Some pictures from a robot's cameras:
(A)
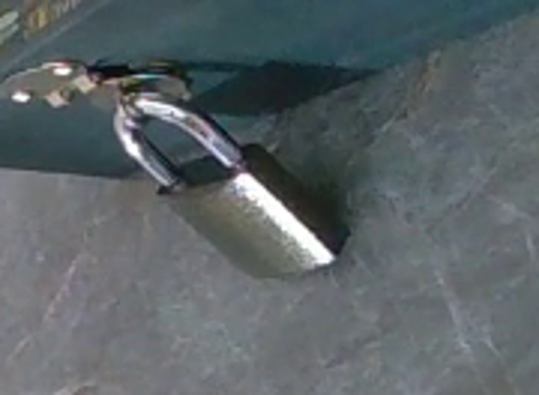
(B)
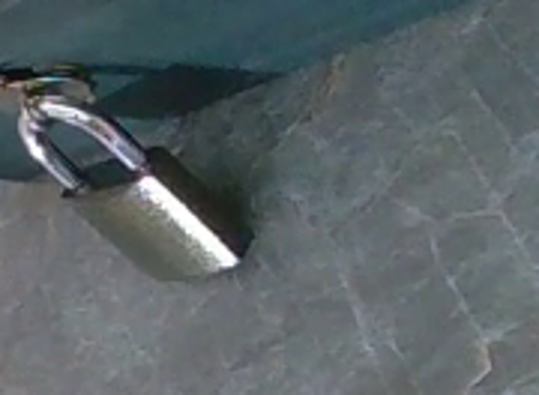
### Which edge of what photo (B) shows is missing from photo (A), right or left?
Right.

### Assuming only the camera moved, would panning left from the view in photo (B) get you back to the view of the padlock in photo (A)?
Yes.

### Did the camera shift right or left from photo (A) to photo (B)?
Right.

